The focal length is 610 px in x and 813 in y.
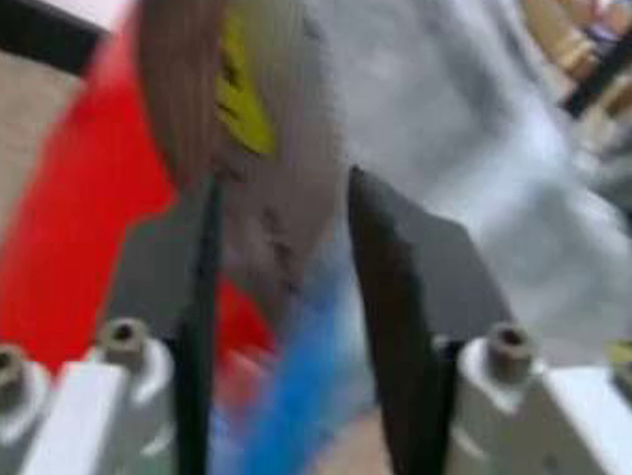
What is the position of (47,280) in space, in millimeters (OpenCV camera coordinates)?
(-125, 15, 269)

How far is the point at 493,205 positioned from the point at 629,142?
5.79 inches

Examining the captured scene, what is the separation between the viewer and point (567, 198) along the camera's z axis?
0.575ft

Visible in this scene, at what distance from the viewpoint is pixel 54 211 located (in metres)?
0.268

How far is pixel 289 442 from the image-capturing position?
158mm

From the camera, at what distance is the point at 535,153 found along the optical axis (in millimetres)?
168

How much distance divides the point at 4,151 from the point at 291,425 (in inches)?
17.24

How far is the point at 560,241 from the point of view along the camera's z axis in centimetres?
18.1

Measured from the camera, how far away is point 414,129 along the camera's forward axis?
0.173 m

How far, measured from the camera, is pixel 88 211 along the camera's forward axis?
0.251 meters

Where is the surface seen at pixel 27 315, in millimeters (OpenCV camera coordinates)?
(-140, 29, 280)

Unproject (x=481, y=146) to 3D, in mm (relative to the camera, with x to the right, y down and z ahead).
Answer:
(44, -18, 168)

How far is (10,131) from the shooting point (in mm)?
510

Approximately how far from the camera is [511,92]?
0.543ft
